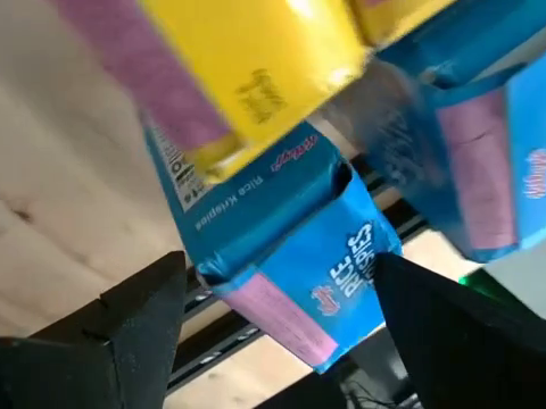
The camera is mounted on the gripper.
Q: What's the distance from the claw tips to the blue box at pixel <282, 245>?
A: 21 mm
